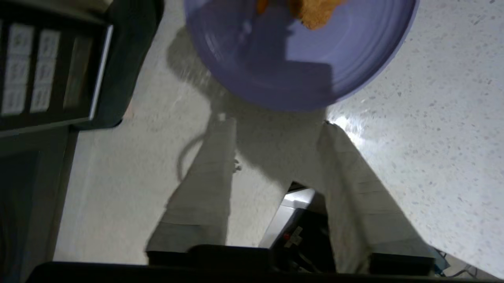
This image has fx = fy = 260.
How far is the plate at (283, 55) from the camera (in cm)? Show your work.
Real size ≈ 17.4 cm
Edges: (199, 55), (395, 55)
Size in pixels = 395 - 199 = 196 px
Distance from the camera = focal length × real size / size in pixels = 260 × 17.4 / 196 = 23.1 cm
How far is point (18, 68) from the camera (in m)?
0.183
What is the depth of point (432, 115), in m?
0.240
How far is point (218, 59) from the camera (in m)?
0.249
